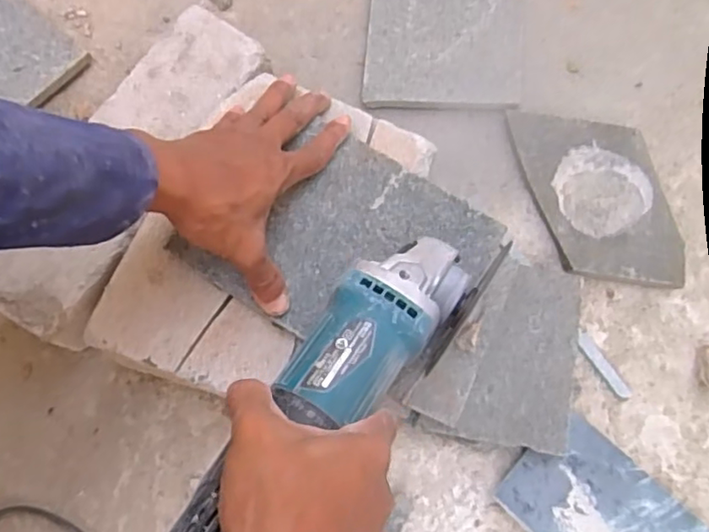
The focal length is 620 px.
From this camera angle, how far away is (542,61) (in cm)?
62.0

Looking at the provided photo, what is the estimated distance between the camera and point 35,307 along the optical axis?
0.48 metres

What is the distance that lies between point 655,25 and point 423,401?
0.46m

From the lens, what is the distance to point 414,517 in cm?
51.4

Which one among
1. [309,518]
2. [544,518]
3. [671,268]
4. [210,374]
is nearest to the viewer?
[309,518]

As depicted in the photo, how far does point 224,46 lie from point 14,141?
297 mm

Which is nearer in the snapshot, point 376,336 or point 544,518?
point 376,336

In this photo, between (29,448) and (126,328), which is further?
(29,448)

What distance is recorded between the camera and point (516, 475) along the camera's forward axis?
0.50 m

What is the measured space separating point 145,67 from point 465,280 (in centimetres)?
33.9

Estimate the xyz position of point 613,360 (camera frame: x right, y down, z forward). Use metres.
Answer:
(0.230, 0.084, 0.550)

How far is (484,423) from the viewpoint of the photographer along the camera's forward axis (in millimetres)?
494

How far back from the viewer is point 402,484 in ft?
1.72

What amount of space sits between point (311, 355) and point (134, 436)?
10.34 inches

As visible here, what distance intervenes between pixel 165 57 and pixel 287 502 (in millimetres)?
418

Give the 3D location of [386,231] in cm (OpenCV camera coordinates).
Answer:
(2.4, -2.5, 46.2)

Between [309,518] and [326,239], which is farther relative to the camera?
[326,239]

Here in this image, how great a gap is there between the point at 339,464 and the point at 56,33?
52.5 cm

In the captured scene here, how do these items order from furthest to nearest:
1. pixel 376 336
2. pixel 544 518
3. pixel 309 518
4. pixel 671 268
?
1. pixel 671 268
2. pixel 544 518
3. pixel 376 336
4. pixel 309 518

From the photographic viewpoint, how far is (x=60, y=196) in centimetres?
29.7

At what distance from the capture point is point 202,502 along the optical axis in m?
0.30

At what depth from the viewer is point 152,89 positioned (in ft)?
1.74

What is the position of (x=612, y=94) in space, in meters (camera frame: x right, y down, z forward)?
(0.255, -0.170, 0.613)
